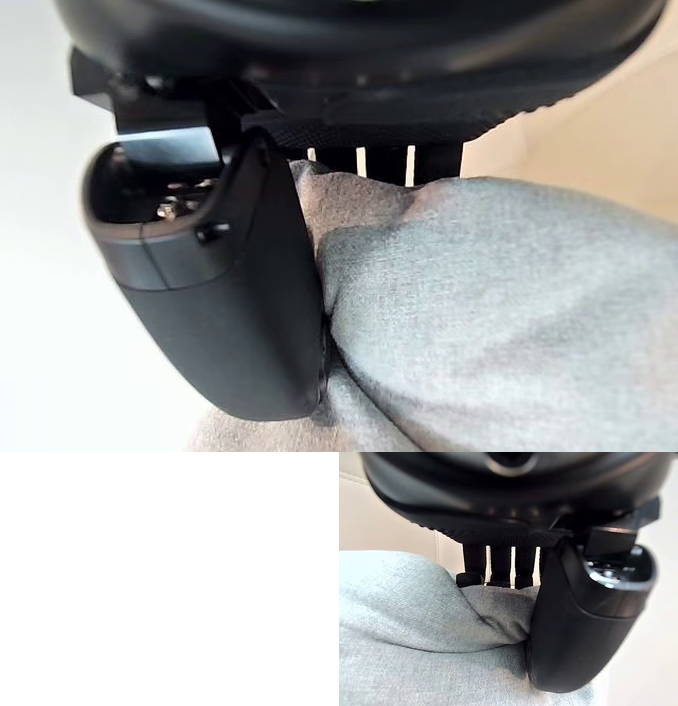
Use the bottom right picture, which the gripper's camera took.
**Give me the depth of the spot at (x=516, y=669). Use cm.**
7.9 cm

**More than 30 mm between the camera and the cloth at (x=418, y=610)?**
Yes

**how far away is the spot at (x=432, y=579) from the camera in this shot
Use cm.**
7.1 cm

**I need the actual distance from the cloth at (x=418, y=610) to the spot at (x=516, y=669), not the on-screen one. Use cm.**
5.3 cm

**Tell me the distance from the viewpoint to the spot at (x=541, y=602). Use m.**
0.062 m

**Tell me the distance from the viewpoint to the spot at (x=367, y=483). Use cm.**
22.5 cm

